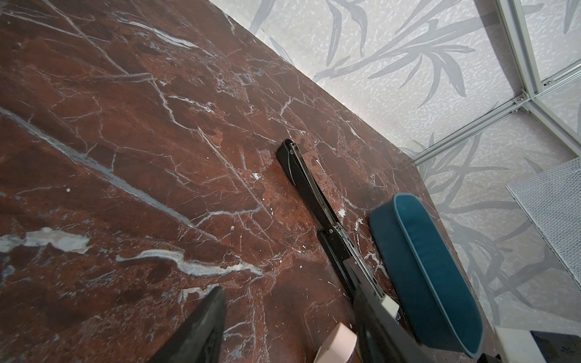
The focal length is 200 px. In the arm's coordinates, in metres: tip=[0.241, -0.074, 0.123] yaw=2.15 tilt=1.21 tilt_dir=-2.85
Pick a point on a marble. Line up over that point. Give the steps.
Marble: pixel (152, 107)
Going straight down, the gripper lands at: (202, 320)
Error right in the image ≈ -0.103 m
Error up in the image ≈ 0.184 m
Image right, in the arm's axes = (cos(yaw), sin(yaw)) = (cos(2.15), sin(2.15)) = (-0.547, 0.837)
Image up, in the arm's axes = (-sin(yaw), cos(yaw)) = (-0.837, -0.547)
Move = error right × image right + error up × image up = -0.103 × (-0.547, 0.837) + 0.184 × (-0.837, -0.547) = (-0.098, -0.187) m
Target = tip + move = (0.241, -0.074) + (-0.098, -0.187) = (0.143, -0.261) m
Distance to move = √((-0.098)² + (-0.187)²) = 0.211 m
Lined up before the move (within 0.02 m)? 0.211 ≥ 0.02, so no
